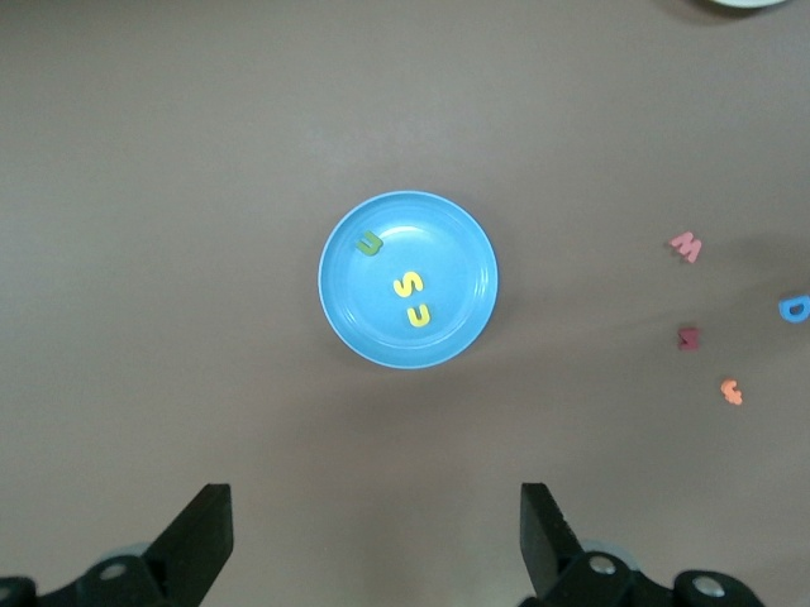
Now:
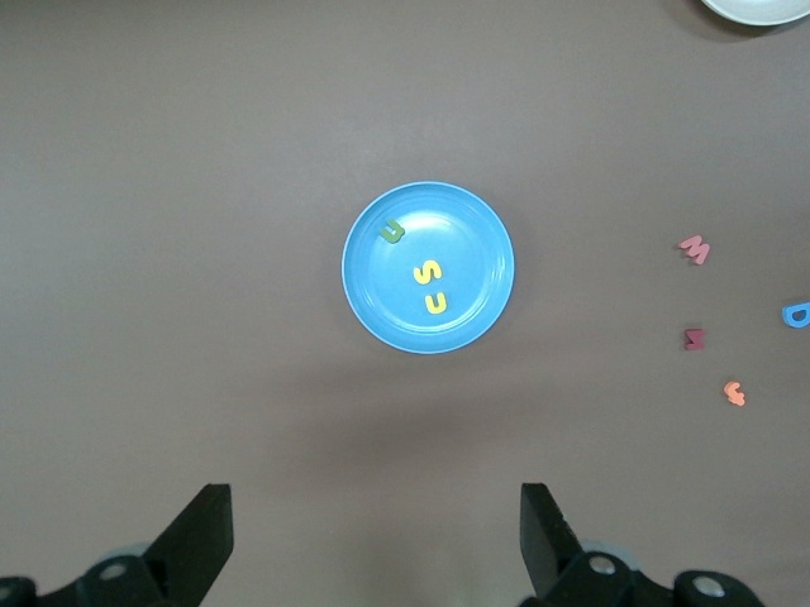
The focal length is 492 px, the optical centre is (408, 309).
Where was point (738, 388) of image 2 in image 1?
[735, 387]
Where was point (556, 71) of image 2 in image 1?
[533, 66]
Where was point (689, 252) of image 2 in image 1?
[680, 250]
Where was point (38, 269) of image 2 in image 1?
[7, 300]
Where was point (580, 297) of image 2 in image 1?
[568, 302]
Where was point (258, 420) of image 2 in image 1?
[244, 442]
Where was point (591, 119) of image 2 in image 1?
[572, 115]
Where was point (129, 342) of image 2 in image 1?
[107, 369]
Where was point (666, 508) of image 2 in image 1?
[664, 510]
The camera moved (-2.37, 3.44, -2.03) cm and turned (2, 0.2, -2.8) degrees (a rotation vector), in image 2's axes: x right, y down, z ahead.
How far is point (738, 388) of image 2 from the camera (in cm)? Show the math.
Match in image 1: (735, 387)
Lens distortion: small
Corrected for the turn = (735, 387) rotated by (-2, -0.2, 2.8) degrees = (730, 420)
Parallax in y = 420 - 388 = 32 px
Pixels from centre = 420 - 309 = 111 px
Depth = (focal length × move down - pixels from centre × move ahead) / parallax = (492 × 3.44 - 111 × (-2.03)) / 32 = (1692.48 - (-225.33)) / 32 = 1917.81 / 32 = 59.9 cm
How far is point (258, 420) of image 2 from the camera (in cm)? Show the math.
Match in image 1: (244, 442)
Lens distortion: small
Corrected for the turn = (244, 442) rotated by (-2, -0.2, 2.8) degrees = (234, 452)
Parallax in y = 452 - 420 = 32 px
Pixels from centre = 452 - 309 = 143 px
Depth = (focal length × move down - pixels from centre × move ahead) / parallax = (492 × 3.44 - 143 × (-2.03)) / 32 = (1692.48 - (-290.29)) / 32 = 1982.77 / 32 = 62.0 cm
